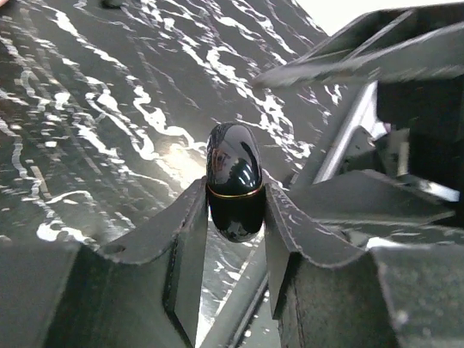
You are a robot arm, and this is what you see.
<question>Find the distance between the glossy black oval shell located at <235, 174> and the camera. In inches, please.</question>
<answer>It's 4.9 inches away.</answer>
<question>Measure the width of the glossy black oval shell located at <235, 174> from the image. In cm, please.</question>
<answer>2.0 centimetres or so.</answer>
